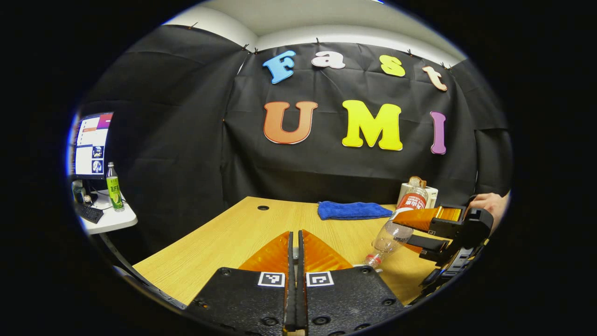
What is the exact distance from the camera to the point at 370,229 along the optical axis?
43.9 cm

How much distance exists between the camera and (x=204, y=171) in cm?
71.0

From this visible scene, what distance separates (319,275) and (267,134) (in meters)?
0.816

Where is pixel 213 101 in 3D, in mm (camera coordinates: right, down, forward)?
(-505, -483, 697)

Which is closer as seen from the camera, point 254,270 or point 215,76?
point 254,270

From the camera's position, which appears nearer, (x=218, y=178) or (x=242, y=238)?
(x=242, y=238)

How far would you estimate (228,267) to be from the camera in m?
0.220

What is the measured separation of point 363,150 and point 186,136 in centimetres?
90.7

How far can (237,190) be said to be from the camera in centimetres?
83.9

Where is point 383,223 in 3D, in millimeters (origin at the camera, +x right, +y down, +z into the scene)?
(336, 231, 481)

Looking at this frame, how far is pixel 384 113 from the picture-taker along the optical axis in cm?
66.4

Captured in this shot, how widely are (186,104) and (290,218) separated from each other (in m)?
0.806

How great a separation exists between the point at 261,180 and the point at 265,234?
1.478 ft

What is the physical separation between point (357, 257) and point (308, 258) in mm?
292

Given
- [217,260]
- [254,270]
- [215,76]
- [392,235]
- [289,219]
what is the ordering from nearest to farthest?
[254,270] → [392,235] → [217,260] → [289,219] → [215,76]

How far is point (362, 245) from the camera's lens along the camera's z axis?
0.346 metres

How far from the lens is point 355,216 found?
1.776ft

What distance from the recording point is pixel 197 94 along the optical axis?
580 mm

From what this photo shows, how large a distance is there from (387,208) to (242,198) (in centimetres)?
81.4

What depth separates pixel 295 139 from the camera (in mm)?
771

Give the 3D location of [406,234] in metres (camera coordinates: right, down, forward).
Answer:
(0.149, 0.099, 0.146)

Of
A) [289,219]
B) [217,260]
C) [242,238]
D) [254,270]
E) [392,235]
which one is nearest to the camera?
[254,270]
